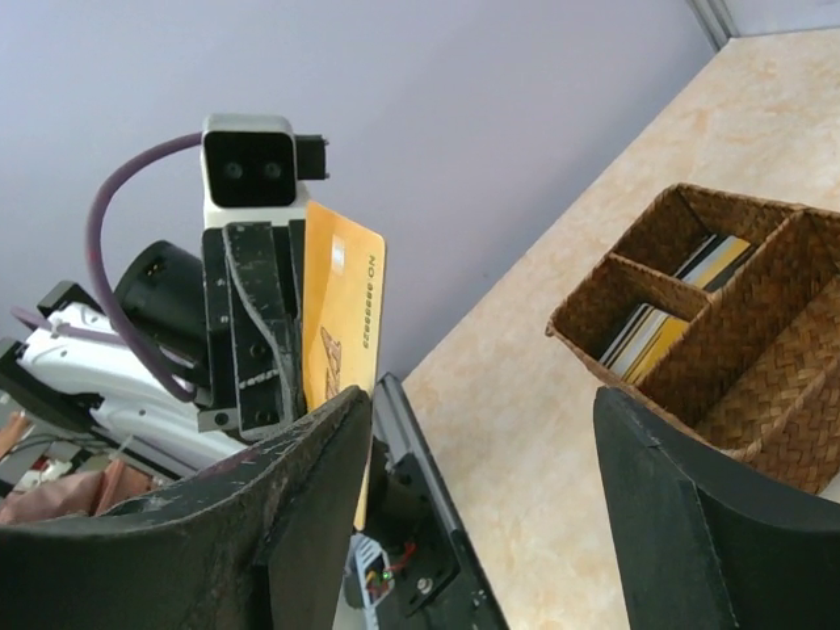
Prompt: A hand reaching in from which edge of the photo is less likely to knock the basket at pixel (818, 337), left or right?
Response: left

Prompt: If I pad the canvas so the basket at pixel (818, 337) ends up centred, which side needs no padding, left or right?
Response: left

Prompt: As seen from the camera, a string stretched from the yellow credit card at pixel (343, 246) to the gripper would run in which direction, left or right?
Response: right

